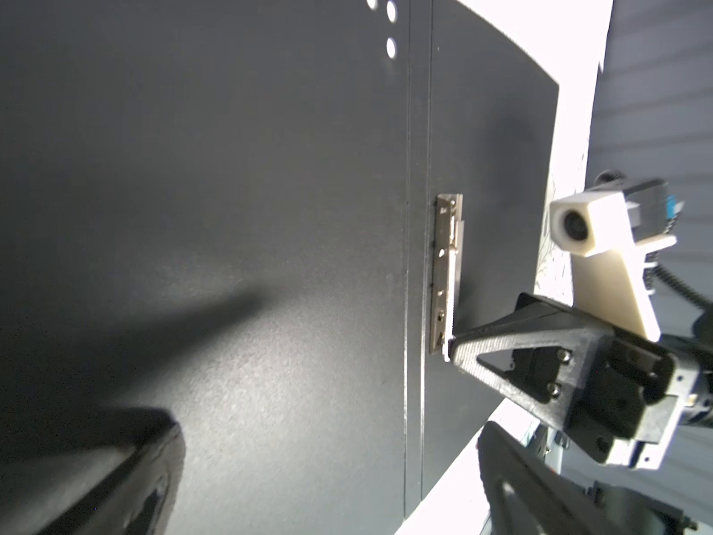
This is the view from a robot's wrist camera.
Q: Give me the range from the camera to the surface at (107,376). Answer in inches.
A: around 2.9 in
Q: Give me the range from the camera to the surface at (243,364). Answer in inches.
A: around 4.1 in
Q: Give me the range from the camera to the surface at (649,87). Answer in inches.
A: around 20.6 in
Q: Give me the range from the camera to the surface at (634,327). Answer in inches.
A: around 7.8 in
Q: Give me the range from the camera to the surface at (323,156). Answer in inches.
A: around 4.7 in
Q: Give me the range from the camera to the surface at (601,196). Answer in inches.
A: around 7.2 in
